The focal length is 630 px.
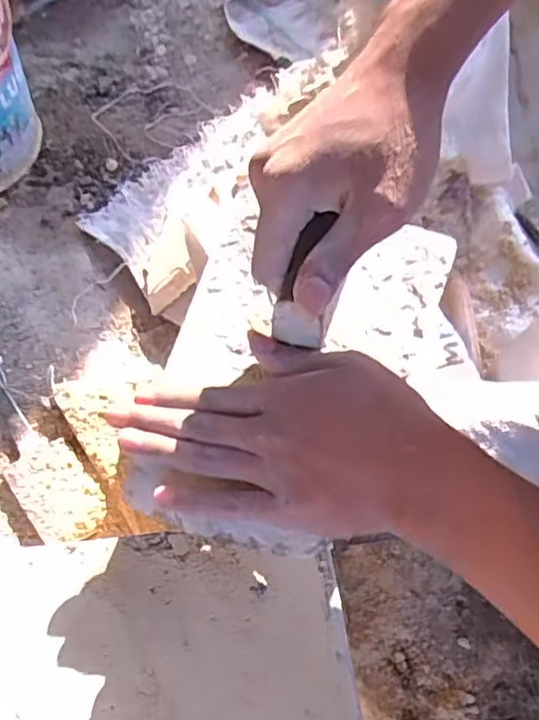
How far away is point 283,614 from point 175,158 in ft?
1.758

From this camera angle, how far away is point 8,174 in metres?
0.708

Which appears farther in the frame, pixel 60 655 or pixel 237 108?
pixel 237 108

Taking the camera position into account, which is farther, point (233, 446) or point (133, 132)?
point (133, 132)

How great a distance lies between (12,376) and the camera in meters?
0.599

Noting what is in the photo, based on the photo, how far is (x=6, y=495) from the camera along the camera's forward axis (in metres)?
0.536

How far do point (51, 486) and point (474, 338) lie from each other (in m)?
0.414

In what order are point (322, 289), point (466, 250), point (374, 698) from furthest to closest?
point (466, 250)
point (374, 698)
point (322, 289)

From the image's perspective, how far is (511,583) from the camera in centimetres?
28.4

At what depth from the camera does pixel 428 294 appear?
413 mm

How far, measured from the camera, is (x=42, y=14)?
84.9 centimetres

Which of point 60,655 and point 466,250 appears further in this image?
point 466,250

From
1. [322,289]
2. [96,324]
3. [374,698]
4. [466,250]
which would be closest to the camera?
[322,289]

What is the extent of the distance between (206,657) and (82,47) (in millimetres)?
754

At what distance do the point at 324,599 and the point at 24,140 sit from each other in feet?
1.891

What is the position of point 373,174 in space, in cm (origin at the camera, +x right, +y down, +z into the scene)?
(4.6, -7.8, 31.8)

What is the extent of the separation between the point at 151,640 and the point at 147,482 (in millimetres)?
100

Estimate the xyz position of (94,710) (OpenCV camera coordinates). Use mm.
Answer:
(-104, 209, 335)

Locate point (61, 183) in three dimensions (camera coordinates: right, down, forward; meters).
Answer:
(-0.228, -0.176, 0.727)

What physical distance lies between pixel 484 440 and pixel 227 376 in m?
0.189

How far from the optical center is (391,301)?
412 mm

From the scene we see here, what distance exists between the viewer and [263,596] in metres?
0.380

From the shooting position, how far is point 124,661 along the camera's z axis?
0.352 m
